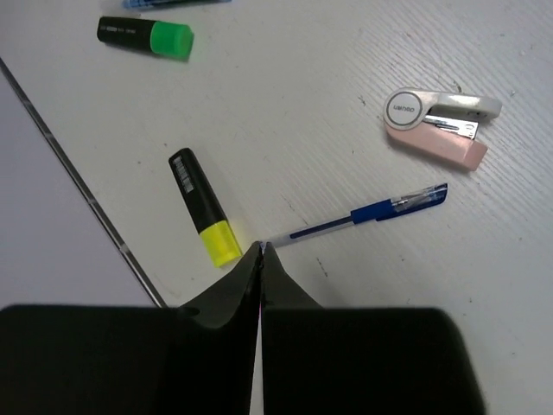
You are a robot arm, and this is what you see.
Query: what depth is the yellow-black highlighter at
Result: 27.8 centimetres
Query: How long is the yellow-black highlighter?
Result: 10.4 centimetres
Query: Is the yellow-black highlighter more than 1.3 centimetres in width?
Result: yes
Query: Could you estimate how far the blue-capped pen located at 430,196 is from the camera?
Result: 22.3 centimetres
Query: Could you work out the distance between the yellow-black highlighter located at 210,220 and the blue-capped pen located at 430,196?
Result: 16.6 centimetres
